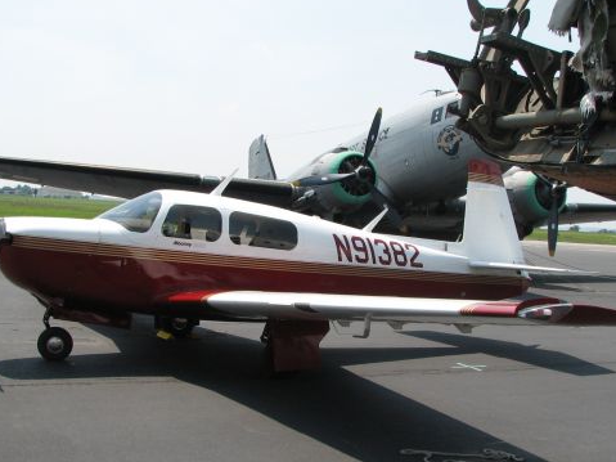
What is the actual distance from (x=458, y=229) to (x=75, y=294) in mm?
15956

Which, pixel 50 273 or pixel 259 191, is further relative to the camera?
pixel 259 191

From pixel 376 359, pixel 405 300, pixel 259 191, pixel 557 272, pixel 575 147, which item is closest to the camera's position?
pixel 575 147

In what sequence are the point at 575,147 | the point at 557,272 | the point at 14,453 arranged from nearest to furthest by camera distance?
the point at 575,147
the point at 14,453
the point at 557,272

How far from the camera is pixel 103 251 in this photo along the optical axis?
784cm

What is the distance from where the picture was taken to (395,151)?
66.0ft

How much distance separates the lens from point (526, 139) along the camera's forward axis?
394 cm

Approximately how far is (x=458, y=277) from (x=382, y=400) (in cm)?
343

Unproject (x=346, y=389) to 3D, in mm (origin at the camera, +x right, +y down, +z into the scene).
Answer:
(418, 1714, 7443)

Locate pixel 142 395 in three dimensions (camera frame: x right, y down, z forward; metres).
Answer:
(-1.59, 1.58, 6.56)

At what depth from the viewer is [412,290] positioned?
9.52 m

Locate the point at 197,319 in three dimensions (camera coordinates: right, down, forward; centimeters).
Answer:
(-143, 115, 892)

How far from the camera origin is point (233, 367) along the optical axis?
8.08m

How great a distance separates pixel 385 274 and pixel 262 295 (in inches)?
95.7

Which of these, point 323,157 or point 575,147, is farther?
point 323,157

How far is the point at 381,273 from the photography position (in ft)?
30.6

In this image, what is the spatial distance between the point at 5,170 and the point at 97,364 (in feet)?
44.5

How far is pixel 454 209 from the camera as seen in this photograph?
2152 centimetres

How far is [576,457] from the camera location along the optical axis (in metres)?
5.59

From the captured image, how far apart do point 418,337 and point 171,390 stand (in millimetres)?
5055

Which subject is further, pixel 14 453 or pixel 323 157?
pixel 323 157

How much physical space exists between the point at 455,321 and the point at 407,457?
1.14 meters

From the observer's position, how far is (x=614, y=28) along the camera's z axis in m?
3.37
